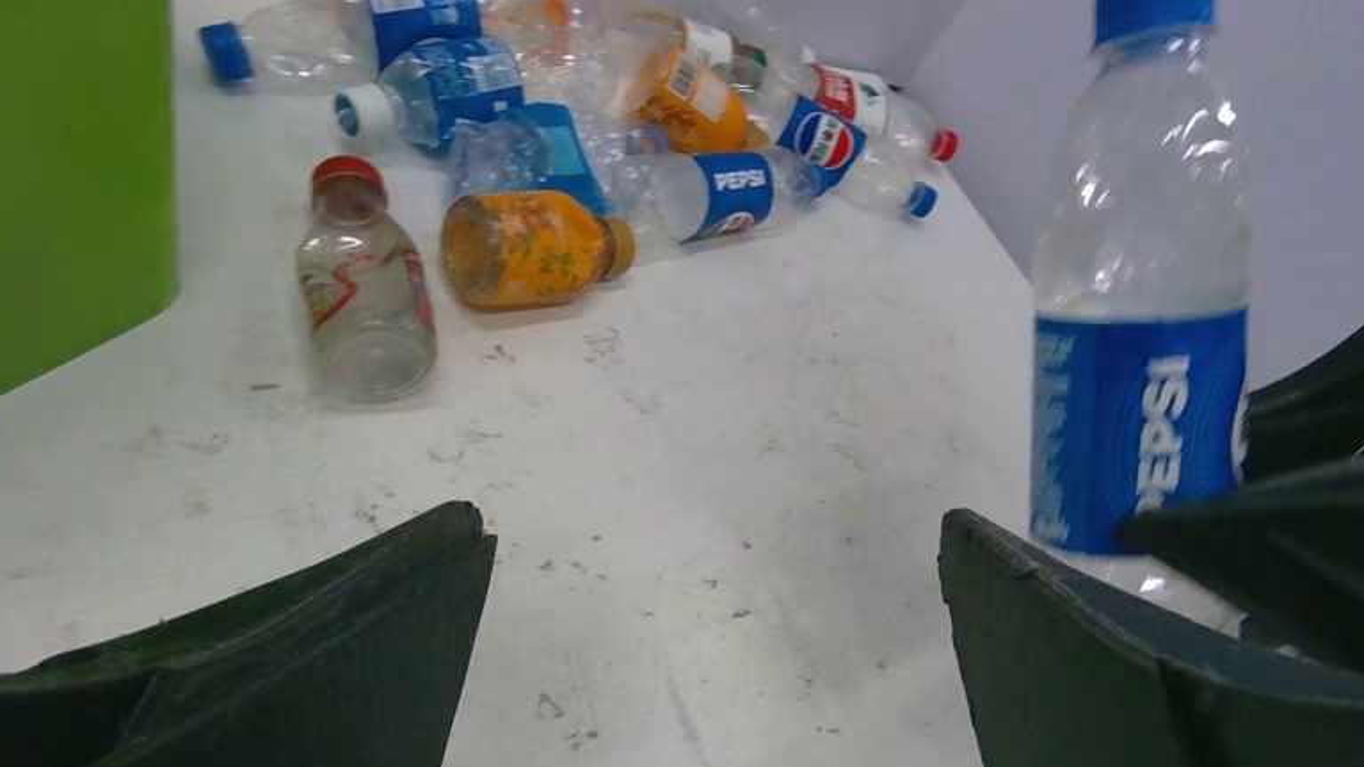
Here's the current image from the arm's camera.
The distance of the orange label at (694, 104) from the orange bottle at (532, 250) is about 0.232 meters.
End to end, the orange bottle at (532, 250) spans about 0.121 meters.
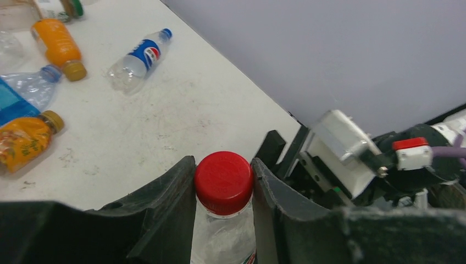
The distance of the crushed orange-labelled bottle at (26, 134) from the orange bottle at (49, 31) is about 0.220 meters.
